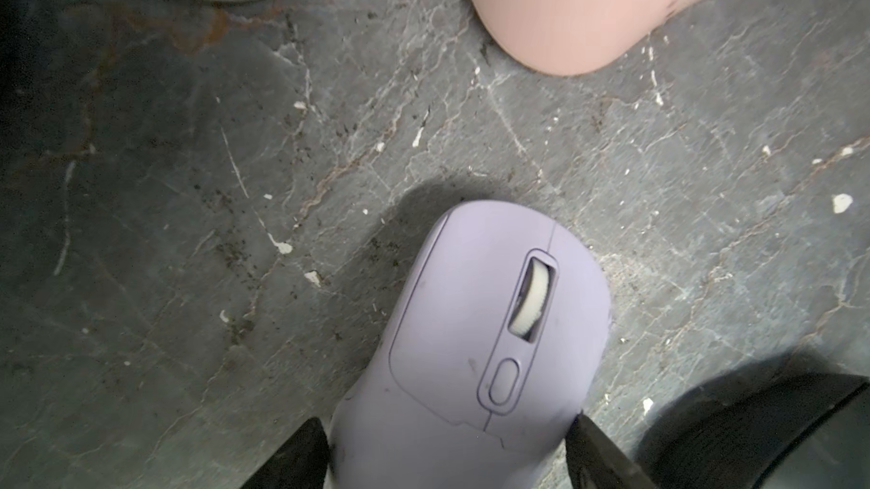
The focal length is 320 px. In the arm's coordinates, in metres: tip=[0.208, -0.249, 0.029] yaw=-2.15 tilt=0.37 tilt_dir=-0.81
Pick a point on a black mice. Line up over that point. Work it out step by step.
Black mice: at (780, 476)
Spot straight below the gripper: (442, 406)
Offset right in the picture ≈ 0.100 m
Offset up in the picture ≈ -0.012 m
Picture right, in the arm's axes = (cos(yaw), sin(yaw)) = (cos(-2.15), sin(-2.15)) = (-0.547, -0.837)
Picture up, in the arm's axes = (-sin(yaw), cos(yaw)) = (0.837, -0.547)
Move = offset right · picture right + offset up · picture up = 0.100 · (-0.547, -0.837) + (-0.012) · (0.837, -0.547) = (-0.065, -0.077) m
Target = tip + move = (0.208, -0.249) + (-0.065, -0.077) = (0.143, -0.326) m
Length of the move = √((-0.065)² + (-0.077)²) = 0.101 m
Lined up to begin with (within 0.02 m)? 0.101 ≥ 0.02, so no
